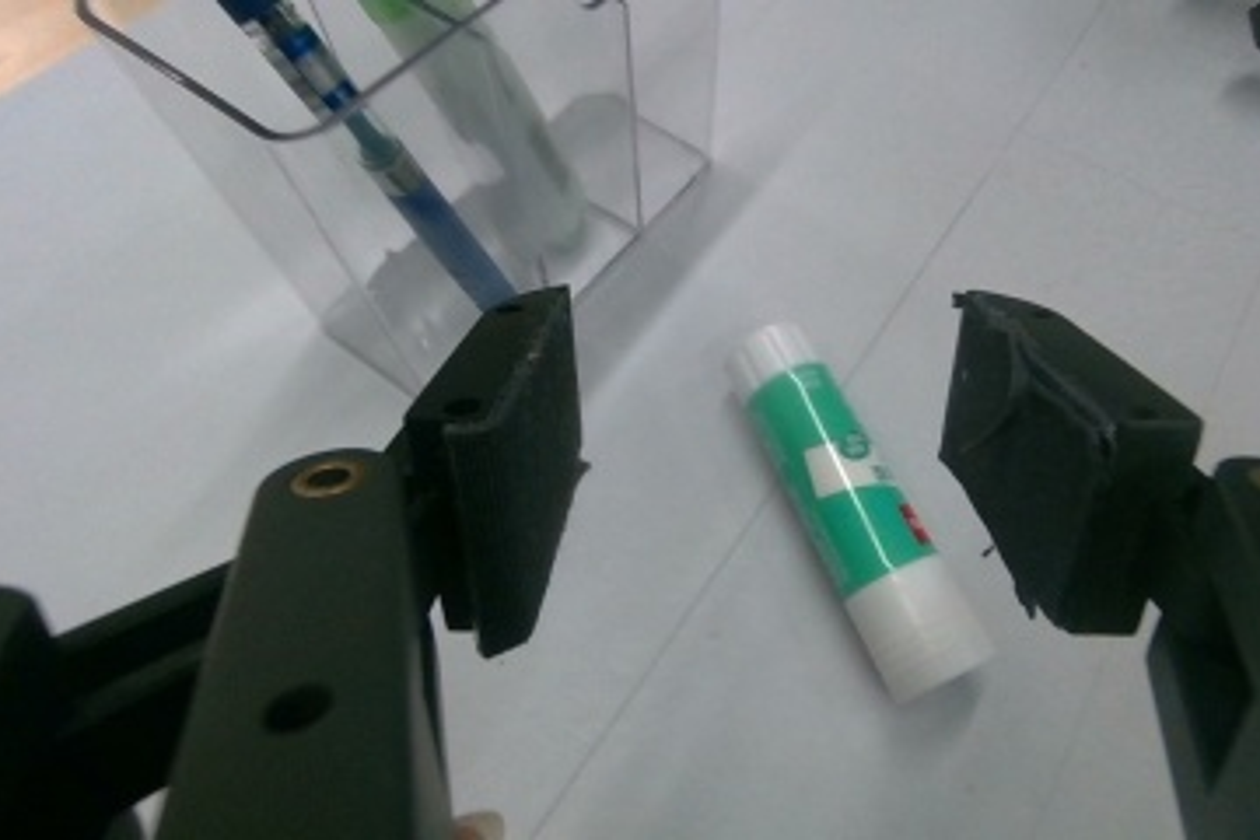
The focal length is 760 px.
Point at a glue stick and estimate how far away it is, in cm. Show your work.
Position in the image: (838, 502)
Opposite edges: (764, 331), (946, 682)
Apparent size = sqrt((946 - 764)^2 + (682 - 331)^2) = 395 px
Real size ≈ 9.4 cm
Depth = focal length * real size / apparent size = 760 * 9.4 / 395 = 18.1 cm
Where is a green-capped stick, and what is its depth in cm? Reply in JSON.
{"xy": [477, 89], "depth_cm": 14.6}
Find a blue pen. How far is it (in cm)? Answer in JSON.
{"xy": [393, 173], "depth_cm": 14.1}
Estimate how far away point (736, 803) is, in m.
0.170
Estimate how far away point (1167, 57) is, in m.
0.293
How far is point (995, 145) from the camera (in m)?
0.267
